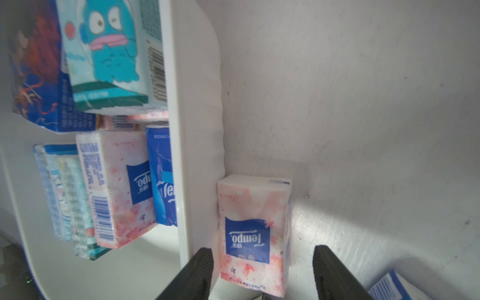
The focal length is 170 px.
Q1. What move in the gripper's own frame would carry the fingertips to the blue packet at <157, 131> (m)? Round it.
A1. left 0.07 m, up 0.05 m and forward 0.04 m

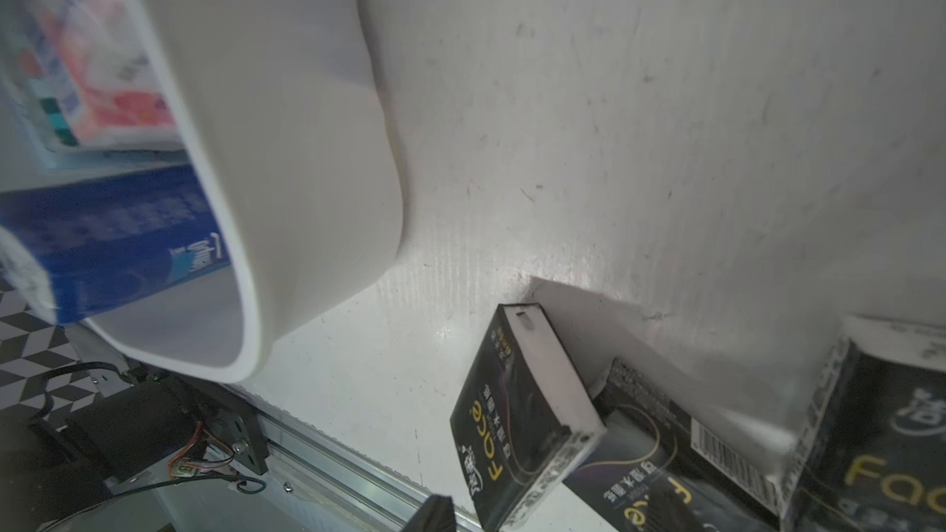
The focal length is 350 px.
Q2. What move in the gripper's own frame would carry the fingertips to the white plastic storage box at <254, 42> (m)? Round it.
A2. left 0.06 m, up 0.10 m and forward 0.03 m

